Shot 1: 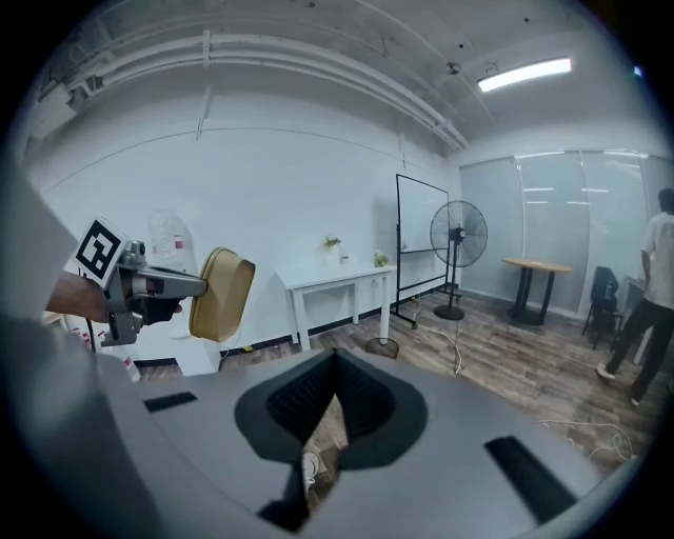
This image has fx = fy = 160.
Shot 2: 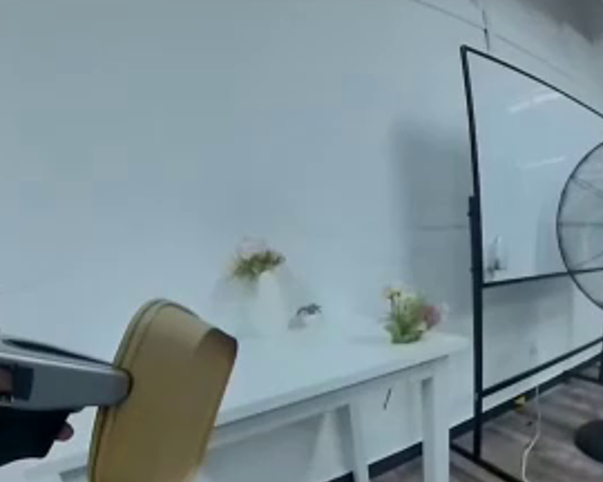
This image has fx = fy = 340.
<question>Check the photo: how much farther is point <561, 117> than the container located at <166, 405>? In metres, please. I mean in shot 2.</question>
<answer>1.15</answer>
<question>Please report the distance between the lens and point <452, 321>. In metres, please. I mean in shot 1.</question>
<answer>1.67</answer>
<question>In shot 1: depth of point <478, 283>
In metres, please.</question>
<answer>2.42</answer>
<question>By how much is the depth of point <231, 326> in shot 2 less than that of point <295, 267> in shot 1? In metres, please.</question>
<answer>0.38</answer>
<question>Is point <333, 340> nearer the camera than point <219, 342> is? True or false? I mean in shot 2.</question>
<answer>false</answer>
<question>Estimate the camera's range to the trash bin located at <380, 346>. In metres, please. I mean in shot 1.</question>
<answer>1.38</answer>
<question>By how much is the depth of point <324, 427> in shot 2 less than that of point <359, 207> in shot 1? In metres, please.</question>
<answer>0.57</answer>
